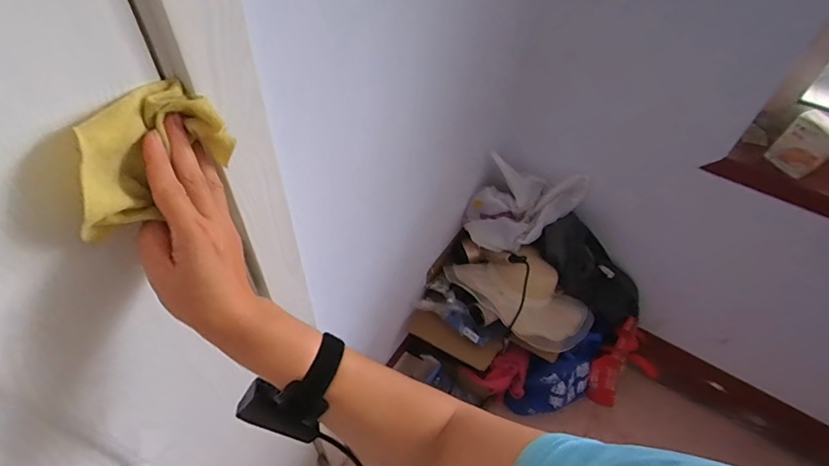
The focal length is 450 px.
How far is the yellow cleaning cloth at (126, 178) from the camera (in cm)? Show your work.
Endpoints: (80, 236), (231, 136)
Actual size: about 12.7 cm
Size in the image = sqrt((231 - 80)^2 + (236 - 136)^2) = 181 px
Distance = focal length * actual size / size in the image = 450 * 12.7 / 181 = 31.6 cm
